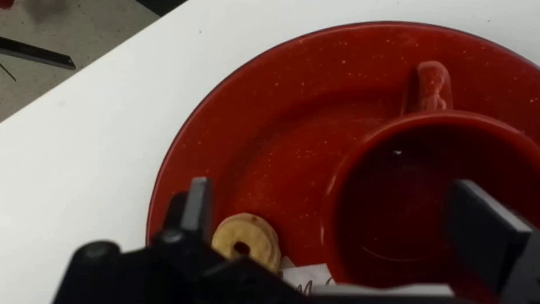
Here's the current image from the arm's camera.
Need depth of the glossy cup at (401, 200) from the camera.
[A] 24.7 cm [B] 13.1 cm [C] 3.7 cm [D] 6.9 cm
[A]

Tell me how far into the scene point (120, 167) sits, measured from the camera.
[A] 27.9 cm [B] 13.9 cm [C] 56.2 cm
[A]

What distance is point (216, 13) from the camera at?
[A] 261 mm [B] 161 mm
[A]

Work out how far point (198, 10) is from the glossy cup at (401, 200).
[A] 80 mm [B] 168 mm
[B]

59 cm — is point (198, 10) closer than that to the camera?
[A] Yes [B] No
[A]

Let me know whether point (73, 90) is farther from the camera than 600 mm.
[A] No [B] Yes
[A]

